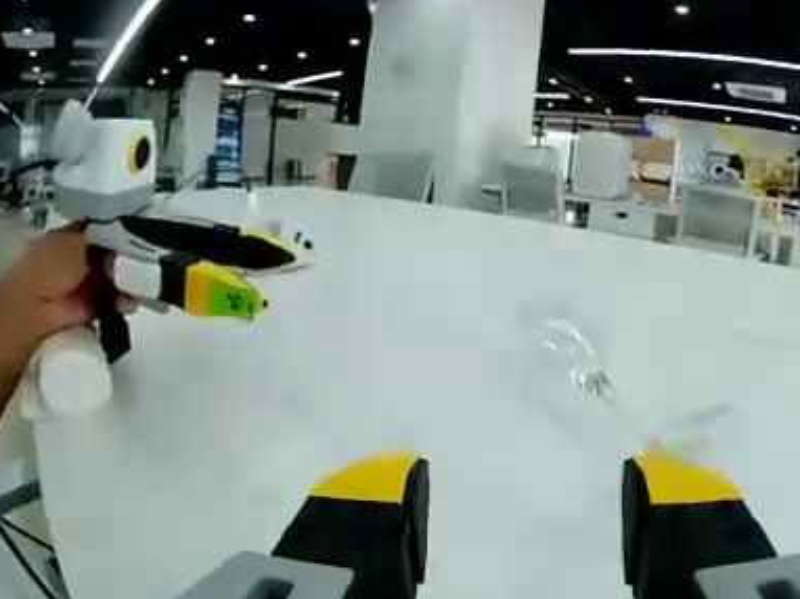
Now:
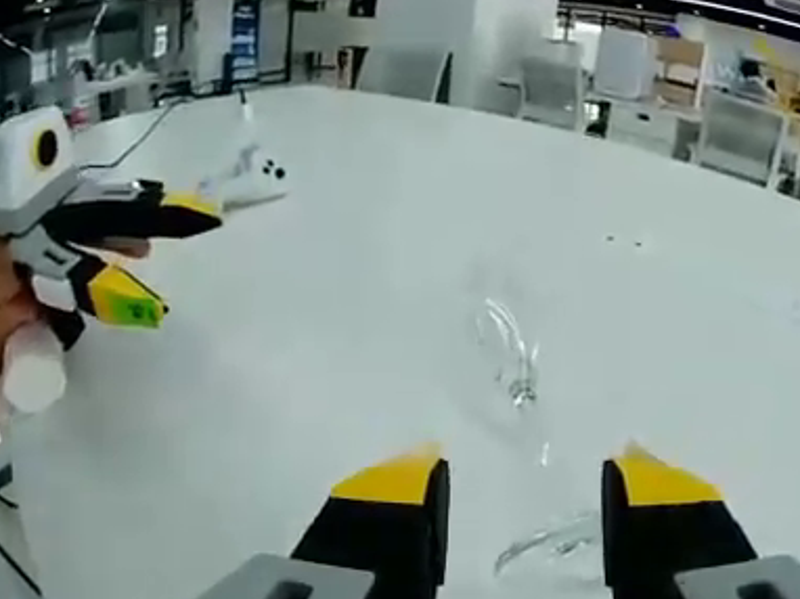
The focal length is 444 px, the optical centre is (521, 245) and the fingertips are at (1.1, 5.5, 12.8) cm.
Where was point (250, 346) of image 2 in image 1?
[288, 380]
